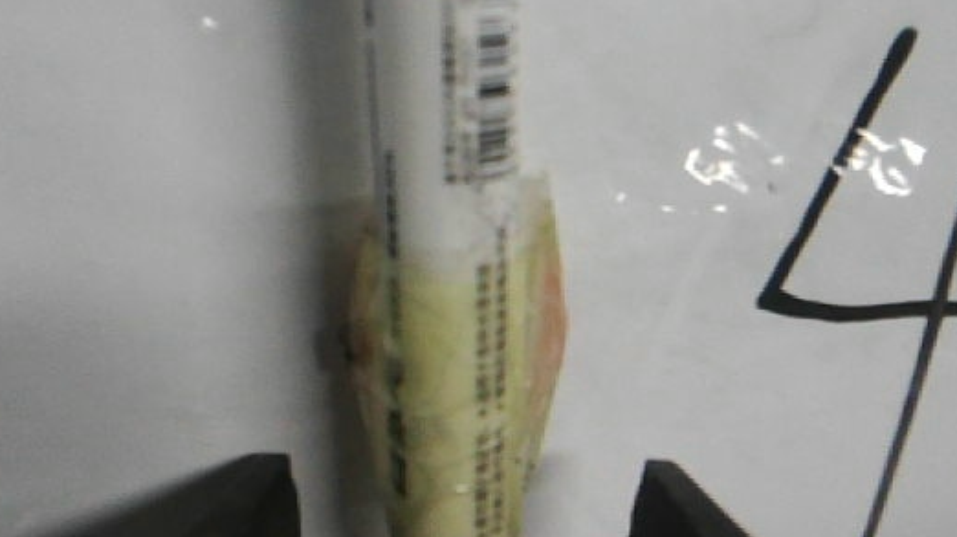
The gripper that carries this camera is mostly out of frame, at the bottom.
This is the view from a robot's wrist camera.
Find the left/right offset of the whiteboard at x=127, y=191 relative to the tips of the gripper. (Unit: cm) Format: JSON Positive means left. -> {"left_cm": 4.1}
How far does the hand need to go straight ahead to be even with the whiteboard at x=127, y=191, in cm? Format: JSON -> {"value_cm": 0.7}
